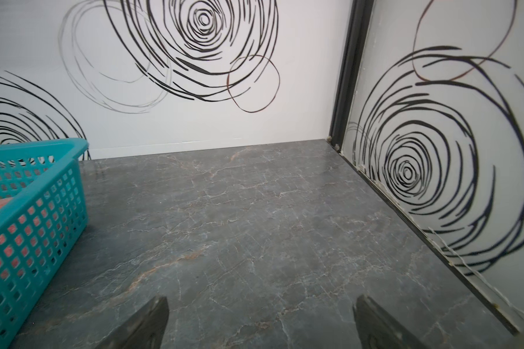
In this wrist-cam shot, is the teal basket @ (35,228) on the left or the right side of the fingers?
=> The teal basket @ (35,228)? left.
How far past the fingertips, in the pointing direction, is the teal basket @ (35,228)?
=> Estimated 7.7 cm.
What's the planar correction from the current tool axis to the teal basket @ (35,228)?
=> It's 21.2 cm to the left and 3.5 cm down in the gripper's frame.
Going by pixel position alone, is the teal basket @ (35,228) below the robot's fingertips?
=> No.
